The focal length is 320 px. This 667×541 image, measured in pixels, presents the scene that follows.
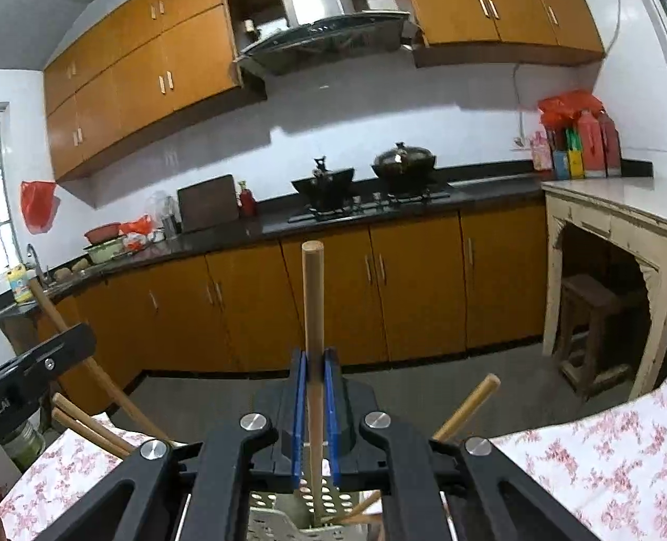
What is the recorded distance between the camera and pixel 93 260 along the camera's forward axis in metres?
1.844

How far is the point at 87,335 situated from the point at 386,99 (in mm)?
1830

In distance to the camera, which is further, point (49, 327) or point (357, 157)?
point (357, 157)

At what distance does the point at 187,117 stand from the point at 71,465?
178.3 cm

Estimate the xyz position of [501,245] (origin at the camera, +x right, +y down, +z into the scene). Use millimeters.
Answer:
(712, -107, 1235)

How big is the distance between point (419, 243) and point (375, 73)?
1.045 meters

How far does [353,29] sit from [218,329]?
1599 millimetres

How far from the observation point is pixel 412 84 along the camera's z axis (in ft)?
5.134

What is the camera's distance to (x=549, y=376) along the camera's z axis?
1.132 meters

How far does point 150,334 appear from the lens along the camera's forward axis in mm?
1637

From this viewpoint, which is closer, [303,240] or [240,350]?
[303,240]

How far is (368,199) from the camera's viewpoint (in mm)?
1469

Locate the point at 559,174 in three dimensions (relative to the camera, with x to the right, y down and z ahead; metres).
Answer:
(1.263, -0.538, 1.428)

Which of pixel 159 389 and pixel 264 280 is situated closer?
pixel 264 280

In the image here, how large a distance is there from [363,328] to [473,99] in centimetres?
140.3

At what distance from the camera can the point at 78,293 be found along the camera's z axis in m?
1.367

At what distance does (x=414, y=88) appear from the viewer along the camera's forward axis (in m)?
1.572

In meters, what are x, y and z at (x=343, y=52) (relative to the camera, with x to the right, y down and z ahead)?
(0.072, -1.162, 1.447)

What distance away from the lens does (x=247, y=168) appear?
1837mm

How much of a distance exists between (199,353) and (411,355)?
43.99 inches

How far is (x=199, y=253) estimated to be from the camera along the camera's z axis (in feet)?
4.683
